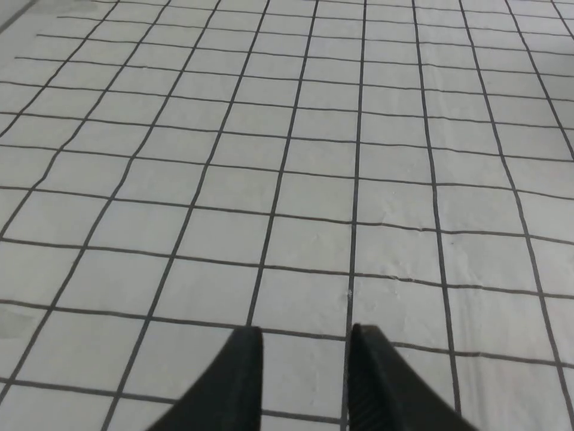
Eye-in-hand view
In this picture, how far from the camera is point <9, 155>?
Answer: 350 mm
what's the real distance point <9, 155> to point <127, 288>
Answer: 146 mm
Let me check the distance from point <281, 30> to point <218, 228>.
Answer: 258 mm
